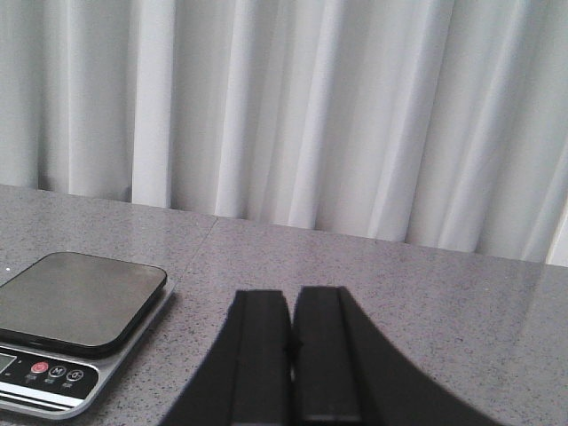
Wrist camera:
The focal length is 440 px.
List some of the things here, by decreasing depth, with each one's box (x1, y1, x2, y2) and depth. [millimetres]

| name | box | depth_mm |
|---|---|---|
| white curtain | [0, 0, 568, 264] | 709 |
| digital kitchen scale | [0, 252, 174, 420] | 382 |

